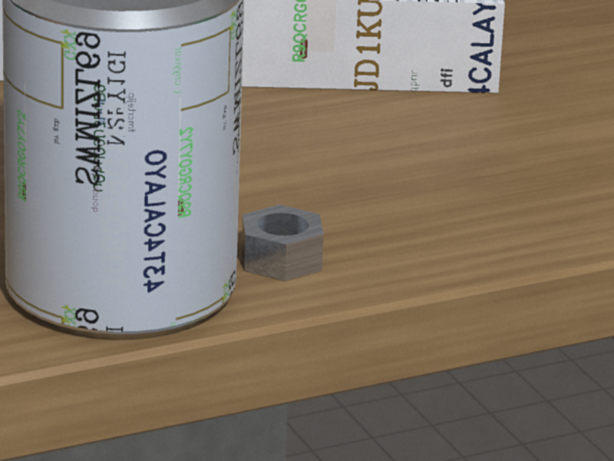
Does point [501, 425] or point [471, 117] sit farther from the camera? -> point [501, 425]
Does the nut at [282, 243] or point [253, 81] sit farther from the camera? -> point [253, 81]
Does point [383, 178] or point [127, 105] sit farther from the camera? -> point [383, 178]
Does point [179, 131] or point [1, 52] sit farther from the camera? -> point [1, 52]
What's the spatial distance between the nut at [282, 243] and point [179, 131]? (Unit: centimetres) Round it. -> 8
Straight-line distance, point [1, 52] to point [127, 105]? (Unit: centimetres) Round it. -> 22
